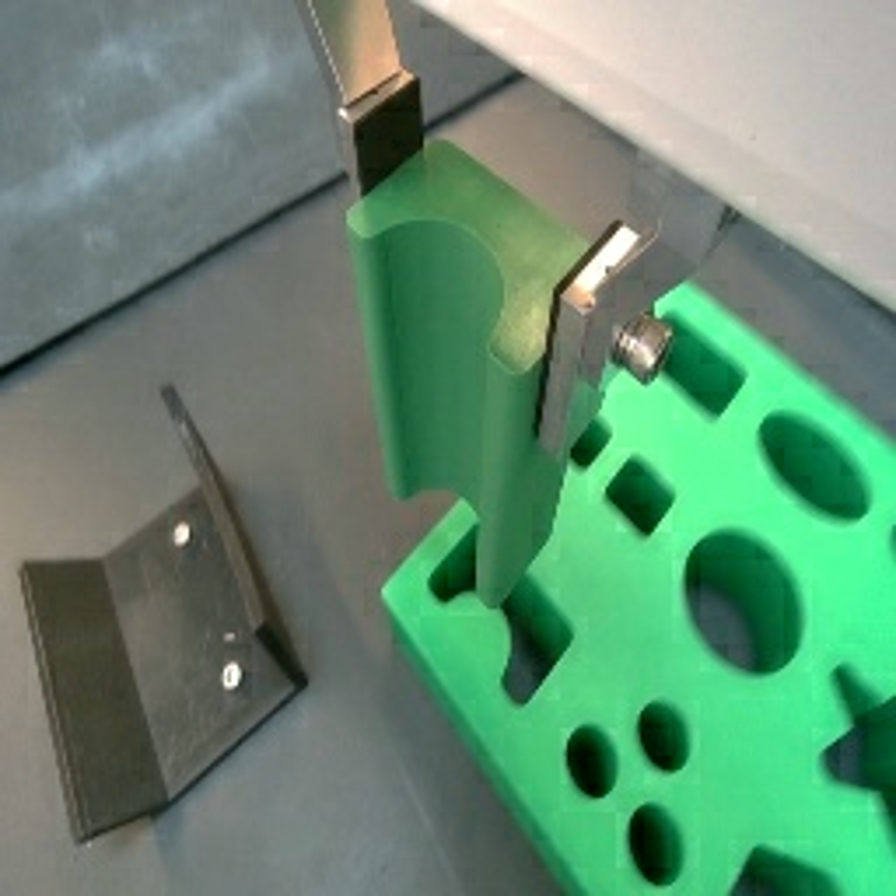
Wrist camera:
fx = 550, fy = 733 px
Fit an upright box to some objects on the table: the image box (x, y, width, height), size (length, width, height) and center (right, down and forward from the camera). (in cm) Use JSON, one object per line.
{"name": "black metal bracket", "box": [21, 385, 287, 455], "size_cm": [12.0, 10.8, 6.7], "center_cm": [-15.2, 6.5, 27.8]}

